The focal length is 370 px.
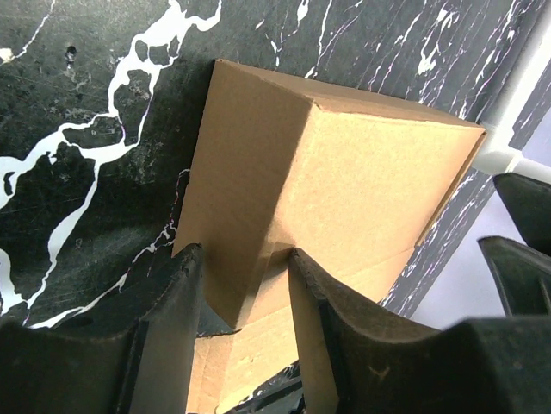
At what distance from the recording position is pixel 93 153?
4.76 inches

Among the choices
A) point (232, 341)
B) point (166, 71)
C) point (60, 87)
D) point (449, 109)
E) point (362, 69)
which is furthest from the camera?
point (449, 109)

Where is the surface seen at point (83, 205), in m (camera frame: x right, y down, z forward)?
(-0.068, 0.000, 0.128)

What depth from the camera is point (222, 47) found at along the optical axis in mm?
137

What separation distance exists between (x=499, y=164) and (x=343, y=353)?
404 mm

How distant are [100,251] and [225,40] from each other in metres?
0.09

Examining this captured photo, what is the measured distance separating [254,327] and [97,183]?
8.4 centimetres

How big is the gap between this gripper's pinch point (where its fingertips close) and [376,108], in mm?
81

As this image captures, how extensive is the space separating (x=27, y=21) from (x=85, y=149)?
4.0 cm

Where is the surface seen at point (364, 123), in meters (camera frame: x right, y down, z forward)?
(0.031, -0.029, 0.132)

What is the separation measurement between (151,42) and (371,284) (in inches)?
7.59

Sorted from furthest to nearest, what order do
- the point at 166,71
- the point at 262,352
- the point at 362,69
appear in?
the point at 362,69 > the point at 262,352 > the point at 166,71

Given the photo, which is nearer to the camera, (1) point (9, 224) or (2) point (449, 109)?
(1) point (9, 224)

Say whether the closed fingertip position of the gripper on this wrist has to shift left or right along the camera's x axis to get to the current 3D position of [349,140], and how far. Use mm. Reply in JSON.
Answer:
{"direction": "right", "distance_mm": 38}

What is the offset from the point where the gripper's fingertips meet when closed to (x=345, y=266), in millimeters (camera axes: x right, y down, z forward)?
(49, 11, 47)

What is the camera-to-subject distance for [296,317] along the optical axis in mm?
121

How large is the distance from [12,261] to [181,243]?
6.4 centimetres

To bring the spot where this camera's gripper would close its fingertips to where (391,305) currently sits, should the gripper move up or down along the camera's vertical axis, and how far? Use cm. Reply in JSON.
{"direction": "down", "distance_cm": 12.8}

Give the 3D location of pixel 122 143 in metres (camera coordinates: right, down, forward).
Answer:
(-0.054, -0.022, 0.127)

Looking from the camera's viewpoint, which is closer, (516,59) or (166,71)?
(166,71)

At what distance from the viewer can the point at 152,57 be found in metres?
0.12

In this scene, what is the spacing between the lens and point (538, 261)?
0.738 feet

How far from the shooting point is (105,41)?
4.20 inches

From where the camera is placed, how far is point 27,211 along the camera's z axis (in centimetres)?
11.4

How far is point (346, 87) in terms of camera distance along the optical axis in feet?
0.66

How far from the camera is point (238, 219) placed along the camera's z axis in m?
0.14
